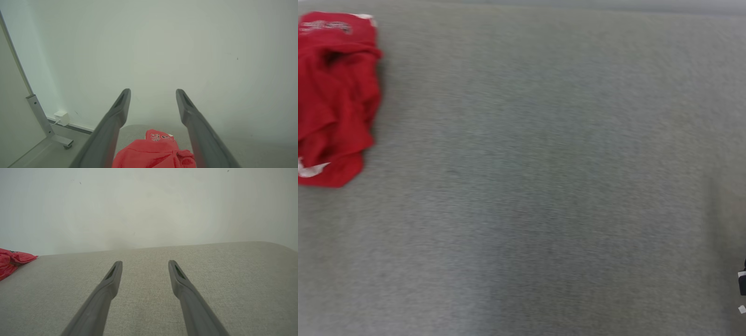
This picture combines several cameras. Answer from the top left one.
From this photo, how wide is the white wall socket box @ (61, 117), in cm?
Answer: 9.7 centimetres.
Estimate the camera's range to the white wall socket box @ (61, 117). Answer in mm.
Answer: 785 millimetres.
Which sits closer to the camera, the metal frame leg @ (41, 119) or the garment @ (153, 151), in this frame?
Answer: The garment.
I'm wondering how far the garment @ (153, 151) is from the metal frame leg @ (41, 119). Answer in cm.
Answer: 82.0 centimetres.
